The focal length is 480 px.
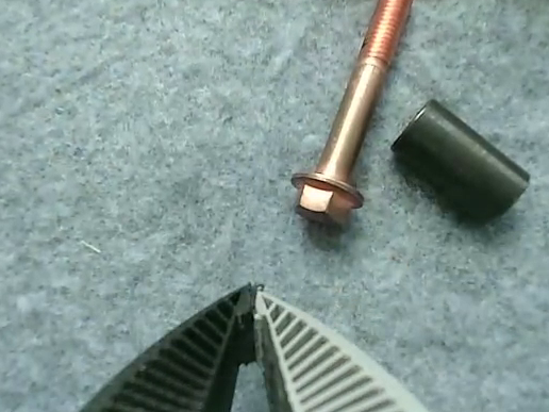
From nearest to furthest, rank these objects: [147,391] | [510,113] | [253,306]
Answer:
[147,391], [253,306], [510,113]

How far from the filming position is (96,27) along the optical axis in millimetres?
151

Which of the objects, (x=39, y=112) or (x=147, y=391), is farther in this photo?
(x=39, y=112)

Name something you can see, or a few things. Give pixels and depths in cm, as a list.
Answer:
- loose bolt [352,129]: 13.4 cm

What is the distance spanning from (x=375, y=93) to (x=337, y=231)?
0.041 m

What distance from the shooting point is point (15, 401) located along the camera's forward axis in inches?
5.33

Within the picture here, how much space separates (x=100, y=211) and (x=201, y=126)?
3.9 centimetres

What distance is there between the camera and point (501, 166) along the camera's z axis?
0.414 feet

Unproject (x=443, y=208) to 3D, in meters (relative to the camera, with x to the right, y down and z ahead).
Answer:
(0.049, 0.001, 0.140)

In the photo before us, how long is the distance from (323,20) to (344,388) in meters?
0.109

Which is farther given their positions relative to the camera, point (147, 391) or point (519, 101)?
point (519, 101)

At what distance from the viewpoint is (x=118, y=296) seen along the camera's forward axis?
0.139 meters

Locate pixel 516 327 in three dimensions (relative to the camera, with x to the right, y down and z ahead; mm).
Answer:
(69, 34, 134)

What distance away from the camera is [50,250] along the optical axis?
0.141m

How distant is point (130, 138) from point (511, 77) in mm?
116

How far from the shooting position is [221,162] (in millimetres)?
143

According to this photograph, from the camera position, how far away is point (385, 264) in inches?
5.42

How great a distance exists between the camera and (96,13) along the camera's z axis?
5.97 inches
